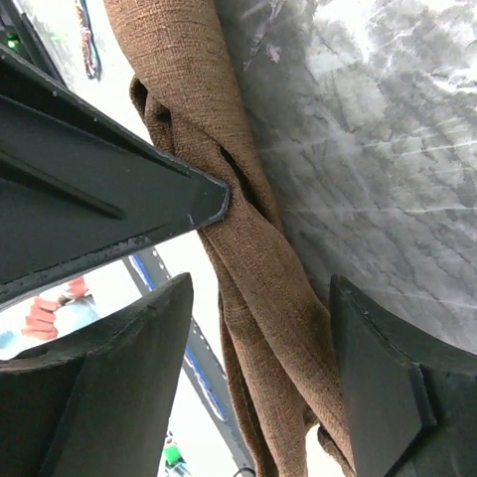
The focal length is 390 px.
depth of the cloth at (x=279, y=358)
No need to be exact. -> ~6 in
